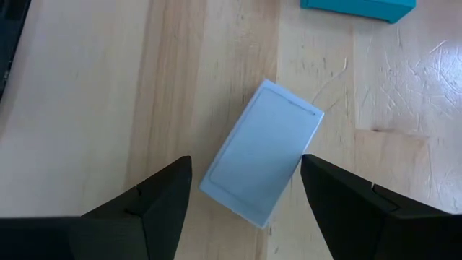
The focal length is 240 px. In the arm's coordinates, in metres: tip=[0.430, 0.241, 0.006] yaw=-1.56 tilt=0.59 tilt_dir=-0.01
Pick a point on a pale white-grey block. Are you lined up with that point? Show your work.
Pale white-grey block: at (263, 152)
Going straight down, the gripper lands at: (253, 168)
Gap right in the image ≈ 0.005 m
Gap up in the image ≈ 0.007 m
Image right, in the arm's axes = (cos(yaw), sin(yaw)) = (cos(-1.56), sin(-1.56)) = (0.011, -1.000)
Image up, in the arm's axes = (-sin(yaw), cos(yaw)) = (1.000, 0.011)
Move = gap right × image right + gap up × image up = 0.005 × (0.011, -1.000) + 0.007 × (1.000, 0.011) = (0.007, -0.005) m
Target = tip + move = (0.430, 0.241) + (0.007, -0.005) = (0.437, 0.236) m
Distance to move = √(0.007² + (-0.005)²) = 0.009 m
Lined up (within 0.02 m)? 0.009 < 0.02, so yes
